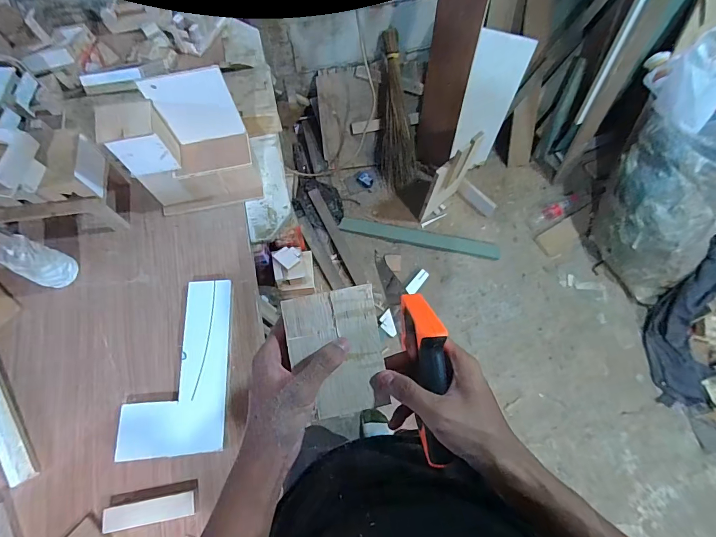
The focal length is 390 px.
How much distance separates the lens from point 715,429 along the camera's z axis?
128.5cm

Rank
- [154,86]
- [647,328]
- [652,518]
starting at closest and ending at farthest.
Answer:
[154,86] → [652,518] → [647,328]

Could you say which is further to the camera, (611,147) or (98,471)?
(611,147)

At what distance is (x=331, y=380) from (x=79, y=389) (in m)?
0.555

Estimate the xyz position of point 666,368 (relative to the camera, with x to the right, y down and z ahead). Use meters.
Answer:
(1.075, 0.349, 1.343)

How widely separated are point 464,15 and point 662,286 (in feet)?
3.698

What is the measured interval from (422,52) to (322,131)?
1.531 feet

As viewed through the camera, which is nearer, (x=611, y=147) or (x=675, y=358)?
(x=675, y=358)

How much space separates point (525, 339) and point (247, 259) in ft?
3.617

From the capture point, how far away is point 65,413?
0.644 metres

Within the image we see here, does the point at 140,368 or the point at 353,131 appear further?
the point at 353,131

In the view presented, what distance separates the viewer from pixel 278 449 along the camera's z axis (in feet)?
1.021

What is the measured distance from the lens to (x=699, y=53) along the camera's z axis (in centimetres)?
109.1

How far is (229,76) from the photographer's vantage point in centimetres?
80.1

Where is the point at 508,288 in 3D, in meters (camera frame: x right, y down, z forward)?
(0.574, 0.078, 1.473)

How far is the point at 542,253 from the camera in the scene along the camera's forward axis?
150.7 cm

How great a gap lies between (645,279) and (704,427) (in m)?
0.520

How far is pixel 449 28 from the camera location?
116.9 cm

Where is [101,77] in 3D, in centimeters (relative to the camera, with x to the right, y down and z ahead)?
(-50.2, -37.5, 75.6)

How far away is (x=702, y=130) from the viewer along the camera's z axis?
1.101m

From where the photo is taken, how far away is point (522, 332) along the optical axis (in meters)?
1.422

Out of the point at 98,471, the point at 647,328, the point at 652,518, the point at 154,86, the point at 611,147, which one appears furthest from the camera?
the point at 611,147

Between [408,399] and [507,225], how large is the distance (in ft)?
4.459
